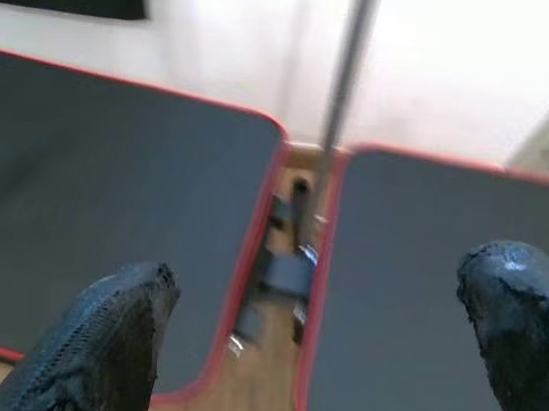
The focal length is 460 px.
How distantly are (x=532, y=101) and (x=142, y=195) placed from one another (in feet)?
2.32

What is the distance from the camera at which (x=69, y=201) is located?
347 millimetres

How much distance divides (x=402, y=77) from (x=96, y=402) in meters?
0.77

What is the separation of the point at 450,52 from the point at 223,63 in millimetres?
362

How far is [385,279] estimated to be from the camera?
1.106 feet

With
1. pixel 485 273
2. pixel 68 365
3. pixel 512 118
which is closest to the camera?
pixel 68 365

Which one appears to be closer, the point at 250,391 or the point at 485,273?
the point at 485,273

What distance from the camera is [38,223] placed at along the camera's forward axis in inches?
13.24

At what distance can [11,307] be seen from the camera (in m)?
0.30

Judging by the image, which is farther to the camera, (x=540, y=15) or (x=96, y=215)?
(x=540, y=15)

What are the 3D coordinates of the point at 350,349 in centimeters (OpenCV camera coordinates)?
(5.1, 9.6, 31.2)

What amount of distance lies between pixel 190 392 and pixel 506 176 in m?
0.30

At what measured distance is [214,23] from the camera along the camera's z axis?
692 mm

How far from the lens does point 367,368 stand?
0.31m

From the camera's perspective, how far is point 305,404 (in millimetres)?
293

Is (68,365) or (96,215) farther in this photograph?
(96,215)

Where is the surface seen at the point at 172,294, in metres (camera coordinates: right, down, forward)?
(-0.023, 0.020, 0.104)

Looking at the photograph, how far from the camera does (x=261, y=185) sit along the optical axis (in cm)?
36.2

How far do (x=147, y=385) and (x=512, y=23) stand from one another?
73.2 centimetres

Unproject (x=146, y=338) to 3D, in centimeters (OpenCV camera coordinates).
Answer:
(-2.4, 2.5, 8.8)

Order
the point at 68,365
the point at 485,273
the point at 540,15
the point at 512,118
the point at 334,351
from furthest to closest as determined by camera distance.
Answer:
the point at 512,118 → the point at 540,15 → the point at 334,351 → the point at 485,273 → the point at 68,365

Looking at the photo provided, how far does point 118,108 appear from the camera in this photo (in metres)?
0.40

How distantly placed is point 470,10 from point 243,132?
17.50 inches
